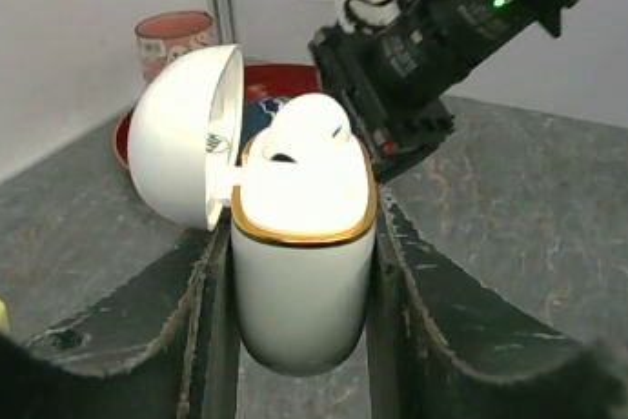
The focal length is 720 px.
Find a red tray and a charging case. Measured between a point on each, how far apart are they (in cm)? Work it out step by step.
Red tray: pixel (266, 81), depth: about 90.3 cm
Charging case: pixel (299, 194), depth: about 11.0 cm
Offset in the image plane: about 8.2 cm
Depth offset = 90.3 - 11.0 = 79.3 cm
Straight-line distance = sqrt(offset in the image plane^2 + depth offset^2) = sqrt(8.2^2 + 79.3^2) = 79.7 cm
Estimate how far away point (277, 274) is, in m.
0.103
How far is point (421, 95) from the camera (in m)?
0.453
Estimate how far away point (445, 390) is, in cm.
5.9
